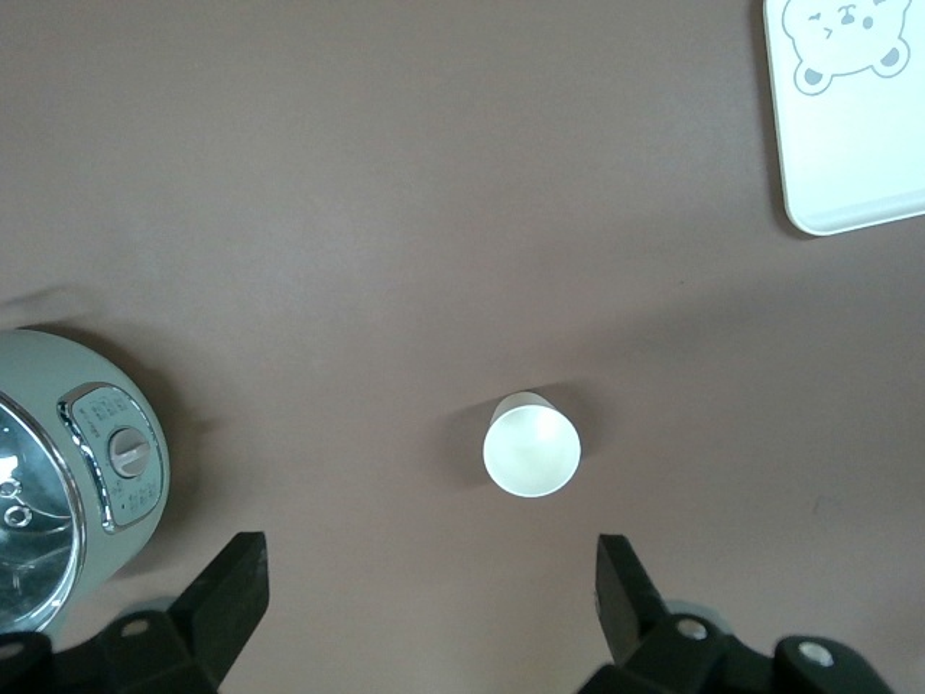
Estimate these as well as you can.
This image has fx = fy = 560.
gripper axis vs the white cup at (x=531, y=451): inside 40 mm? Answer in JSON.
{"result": false}
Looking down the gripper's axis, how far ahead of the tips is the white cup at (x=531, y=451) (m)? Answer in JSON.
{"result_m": 0.278}
